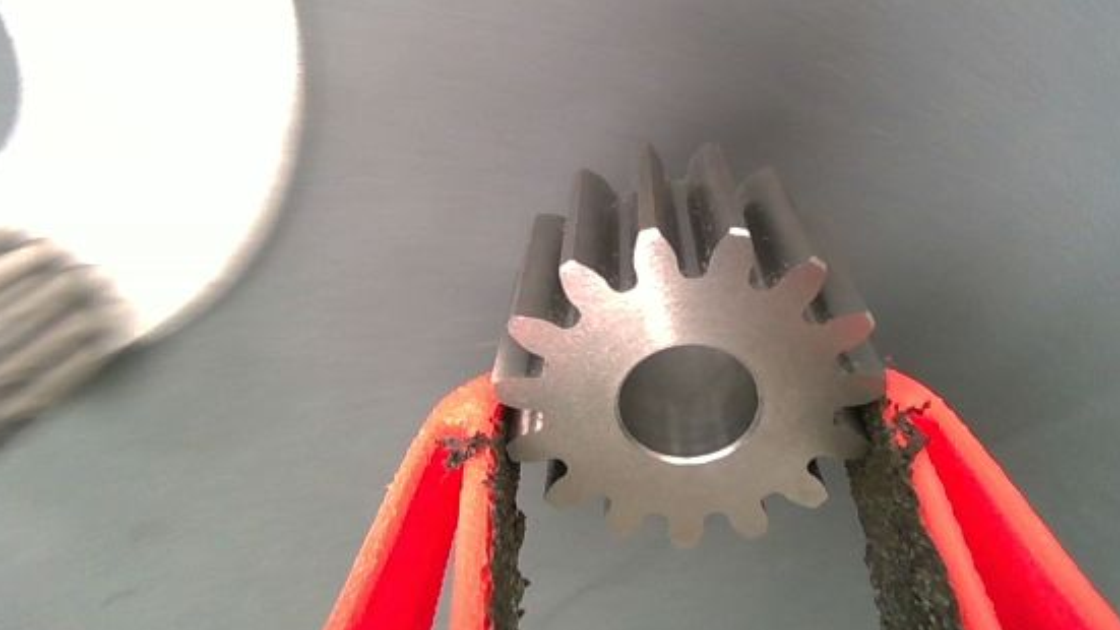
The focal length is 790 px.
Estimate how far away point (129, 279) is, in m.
0.158
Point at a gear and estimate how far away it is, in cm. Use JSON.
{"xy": [679, 364], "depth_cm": 9.0}
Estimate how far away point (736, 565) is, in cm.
18.9
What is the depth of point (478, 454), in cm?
7.8
